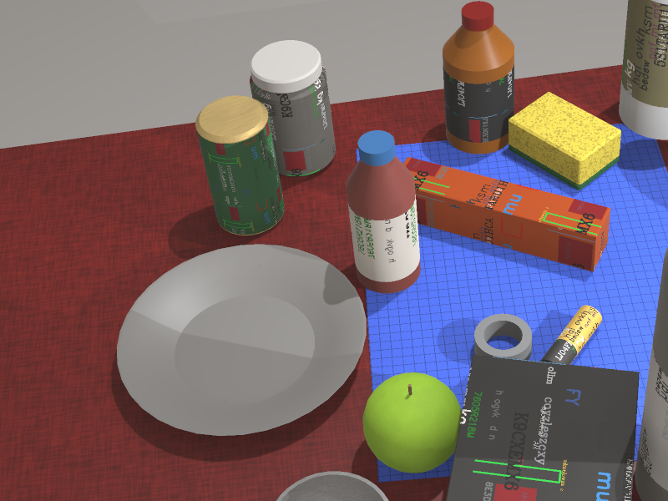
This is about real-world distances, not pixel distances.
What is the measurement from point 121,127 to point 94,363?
5.813ft

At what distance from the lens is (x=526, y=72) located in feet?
9.02

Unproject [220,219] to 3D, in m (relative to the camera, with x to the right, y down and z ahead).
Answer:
(-0.108, -0.030, 1.139)

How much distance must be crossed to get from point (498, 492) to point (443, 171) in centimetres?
37.8

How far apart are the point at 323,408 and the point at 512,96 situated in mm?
376

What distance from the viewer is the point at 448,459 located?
93.9cm

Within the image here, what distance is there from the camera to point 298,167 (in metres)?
1.18

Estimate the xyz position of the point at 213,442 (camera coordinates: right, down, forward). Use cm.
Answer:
(-9.8, 15.5, 97.4)

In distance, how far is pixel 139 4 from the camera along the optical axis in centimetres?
311.1

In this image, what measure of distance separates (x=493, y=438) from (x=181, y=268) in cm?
36.7

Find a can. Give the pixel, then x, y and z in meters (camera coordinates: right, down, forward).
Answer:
(240,164), at (-0.083, -0.076, 1.074)

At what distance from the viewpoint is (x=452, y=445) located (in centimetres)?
90.3

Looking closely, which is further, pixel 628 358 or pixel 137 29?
pixel 137 29

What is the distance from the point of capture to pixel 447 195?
108.6 cm

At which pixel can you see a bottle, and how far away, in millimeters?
(478, 82), 1127 millimeters

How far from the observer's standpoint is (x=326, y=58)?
286.4cm

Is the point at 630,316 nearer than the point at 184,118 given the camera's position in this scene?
Yes

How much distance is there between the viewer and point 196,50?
2.94 metres

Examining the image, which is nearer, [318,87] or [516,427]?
[516,427]
